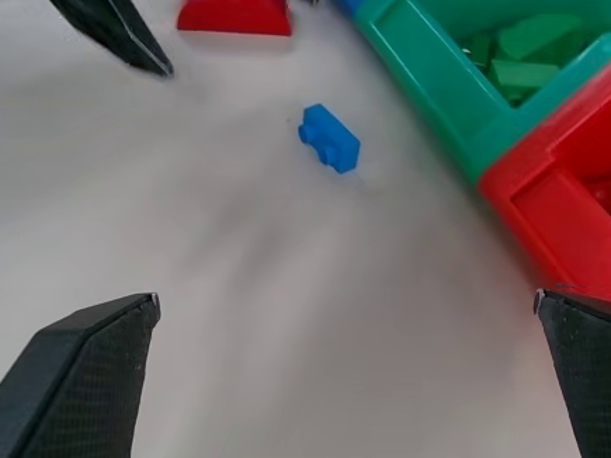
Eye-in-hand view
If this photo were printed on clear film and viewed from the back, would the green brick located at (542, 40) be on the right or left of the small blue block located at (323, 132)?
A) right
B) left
B

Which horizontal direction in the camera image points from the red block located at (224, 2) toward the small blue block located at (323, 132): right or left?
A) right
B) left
A

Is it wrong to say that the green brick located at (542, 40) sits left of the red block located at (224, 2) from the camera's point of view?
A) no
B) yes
B

